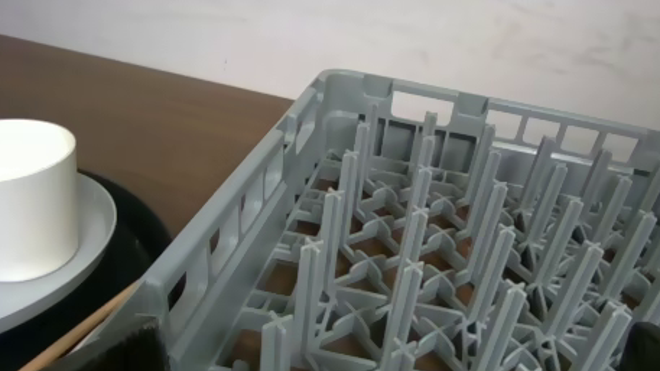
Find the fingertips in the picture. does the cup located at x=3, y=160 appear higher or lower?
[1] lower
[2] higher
[2]
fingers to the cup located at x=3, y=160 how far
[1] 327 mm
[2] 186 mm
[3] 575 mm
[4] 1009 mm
[1]
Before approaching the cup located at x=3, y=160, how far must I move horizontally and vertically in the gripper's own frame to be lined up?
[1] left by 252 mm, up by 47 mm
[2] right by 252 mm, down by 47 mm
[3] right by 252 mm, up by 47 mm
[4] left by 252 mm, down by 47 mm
[4]
